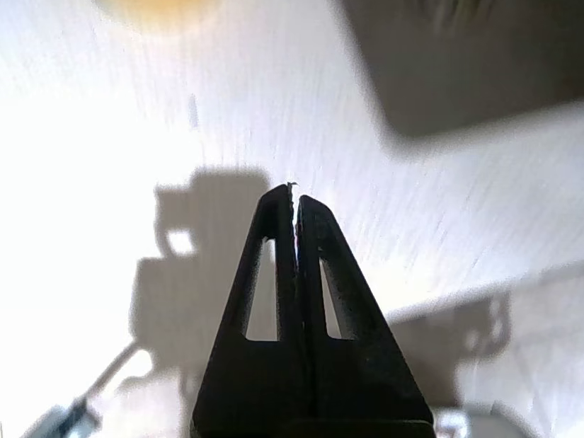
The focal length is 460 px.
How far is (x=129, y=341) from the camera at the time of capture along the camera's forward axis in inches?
10.41

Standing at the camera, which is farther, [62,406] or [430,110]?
[430,110]

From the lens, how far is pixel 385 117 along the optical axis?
12.38 inches

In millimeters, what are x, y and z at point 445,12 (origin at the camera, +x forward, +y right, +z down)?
(342, 109, -148)

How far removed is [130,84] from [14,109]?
81 mm

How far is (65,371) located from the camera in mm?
257

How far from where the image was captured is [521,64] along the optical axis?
33.4 cm

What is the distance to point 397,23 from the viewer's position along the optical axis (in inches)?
13.27

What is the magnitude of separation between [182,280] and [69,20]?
20.9cm

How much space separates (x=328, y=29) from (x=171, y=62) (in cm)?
11.3

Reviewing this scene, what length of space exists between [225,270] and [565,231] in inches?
8.36

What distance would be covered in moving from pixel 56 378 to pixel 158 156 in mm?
149

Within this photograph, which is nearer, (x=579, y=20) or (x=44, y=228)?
(x=44, y=228)

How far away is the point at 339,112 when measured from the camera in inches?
12.33

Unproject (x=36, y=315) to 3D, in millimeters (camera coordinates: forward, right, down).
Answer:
(263, -154, 58)

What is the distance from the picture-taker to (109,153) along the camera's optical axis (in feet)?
0.962

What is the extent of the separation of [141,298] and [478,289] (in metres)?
0.204

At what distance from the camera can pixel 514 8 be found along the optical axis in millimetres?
347

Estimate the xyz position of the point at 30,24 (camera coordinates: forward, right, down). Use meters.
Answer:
(0.315, -0.188, -0.141)

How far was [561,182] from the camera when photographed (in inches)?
12.25
